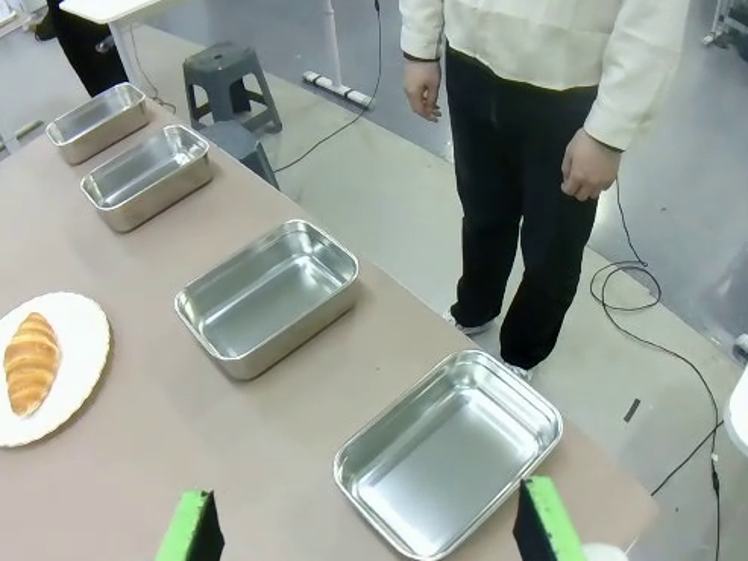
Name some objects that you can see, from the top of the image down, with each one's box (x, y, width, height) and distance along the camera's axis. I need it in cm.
- gray plastic stool: [184, 42, 98, 90], 205.7 cm
- rectangular metal tray: [46, 83, 103, 82], 94.7 cm
- gray plastic stool: [202, 121, 77, 69], 164.4 cm
- rectangular metal tray: [80, 126, 132, 106], 80.1 cm
- rectangular metal tray: [174, 220, 184, 161], 63.1 cm
- croissant: [5, 312, 56, 105], 57.4 cm

